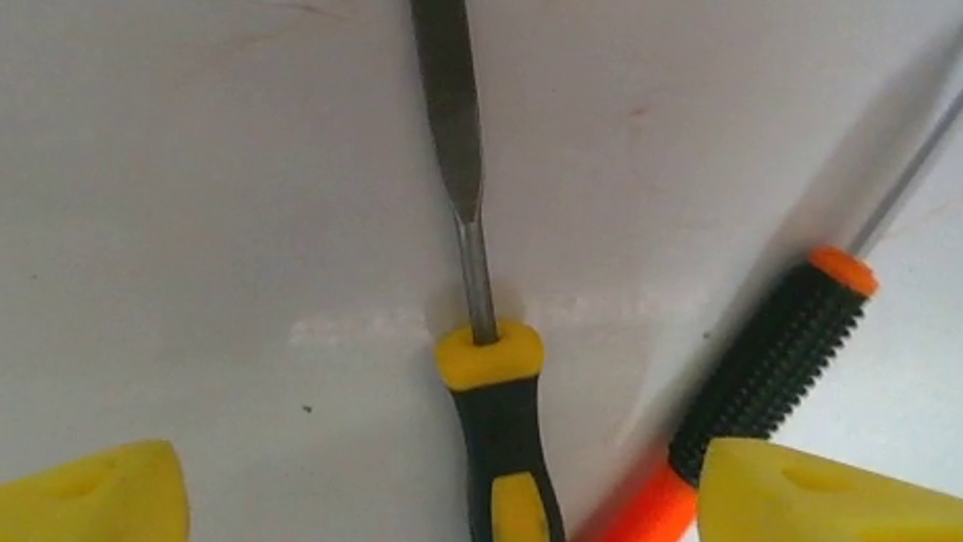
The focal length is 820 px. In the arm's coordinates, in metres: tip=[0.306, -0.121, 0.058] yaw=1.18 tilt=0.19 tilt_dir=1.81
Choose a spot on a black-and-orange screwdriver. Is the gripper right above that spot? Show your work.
Black-and-orange screwdriver: at (804, 320)
Spot straight below the gripper: (402, 313)
Error right in the picture ≈ 0.064 m
Error up in the picture ≈ -0.002 m
Picture right, in the arm's axes = (cos(yaw), sin(yaw)) = (cos(1.18), sin(1.18)) = (0.381, 0.925)
Picture up, in the arm's axes = (-sin(yaw), cos(yaw)) = (-0.925, 0.381)
Move = error right · picture right + error up · picture up = 0.064 · (0.381, 0.925) + (-0.002) · (-0.925, 0.381) = (0.026, 0.058) m
Target = tip + move = (0.306, -0.121) + (0.026, 0.058) = (0.332, -0.063) m
Length of the move = √(0.026² + 0.058²) = 0.064 m
Lined up (within 0.02 m)? 0.064 ≥ 0.02, so no
